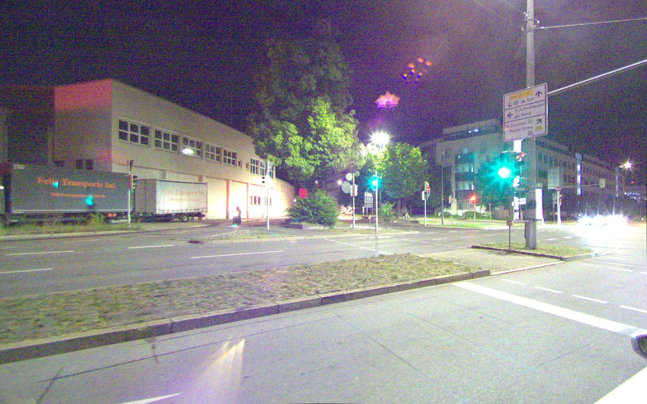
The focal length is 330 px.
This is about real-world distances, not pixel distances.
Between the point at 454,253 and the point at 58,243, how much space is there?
43.8ft

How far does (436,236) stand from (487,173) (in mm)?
53410

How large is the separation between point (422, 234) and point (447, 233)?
1.85 meters

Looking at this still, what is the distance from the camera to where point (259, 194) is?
54142 millimetres

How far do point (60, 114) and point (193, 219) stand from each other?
557 inches

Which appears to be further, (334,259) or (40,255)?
(40,255)

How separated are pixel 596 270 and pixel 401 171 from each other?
1251 inches

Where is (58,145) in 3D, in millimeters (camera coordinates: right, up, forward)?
(-23499, 4938, 29190)

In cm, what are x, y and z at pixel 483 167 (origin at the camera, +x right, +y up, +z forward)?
(2984, 678, 6308)

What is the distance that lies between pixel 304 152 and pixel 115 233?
12224 mm

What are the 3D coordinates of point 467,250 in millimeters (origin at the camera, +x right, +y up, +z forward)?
(4750, -1488, 11122)

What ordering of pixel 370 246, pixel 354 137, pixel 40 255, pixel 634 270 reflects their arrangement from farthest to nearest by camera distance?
1. pixel 354 137
2. pixel 370 246
3. pixel 40 255
4. pixel 634 270

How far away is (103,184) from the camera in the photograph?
23828 millimetres

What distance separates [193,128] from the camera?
121 ft

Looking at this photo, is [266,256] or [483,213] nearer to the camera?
[266,256]

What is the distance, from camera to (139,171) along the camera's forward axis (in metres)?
30.5

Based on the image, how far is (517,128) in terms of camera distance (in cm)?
1241

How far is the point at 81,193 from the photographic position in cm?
2265

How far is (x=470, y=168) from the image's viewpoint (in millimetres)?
72781

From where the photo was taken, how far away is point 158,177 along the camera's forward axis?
28296 millimetres

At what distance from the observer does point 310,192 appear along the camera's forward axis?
1012 inches

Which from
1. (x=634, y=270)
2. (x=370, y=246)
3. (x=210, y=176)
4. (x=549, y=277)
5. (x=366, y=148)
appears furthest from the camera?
(x=366, y=148)
